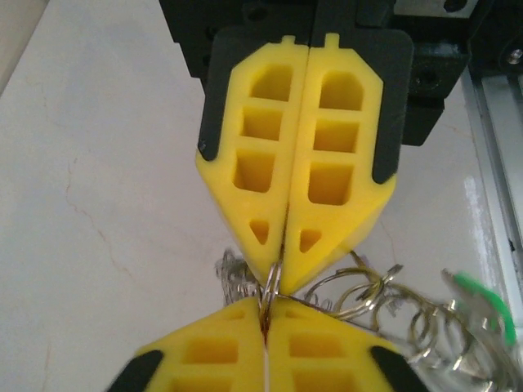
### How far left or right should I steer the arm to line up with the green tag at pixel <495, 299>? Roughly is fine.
17cm right

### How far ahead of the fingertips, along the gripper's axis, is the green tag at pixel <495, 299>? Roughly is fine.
11cm

